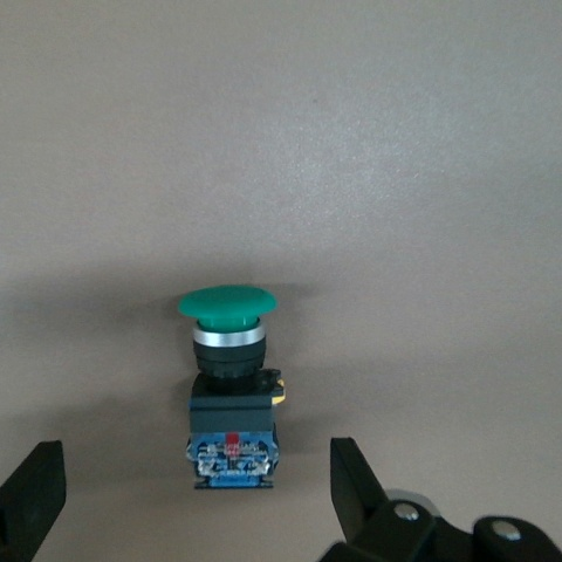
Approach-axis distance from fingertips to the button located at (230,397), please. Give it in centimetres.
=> roughly 1.7cm
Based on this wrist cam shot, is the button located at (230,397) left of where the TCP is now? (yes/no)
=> no
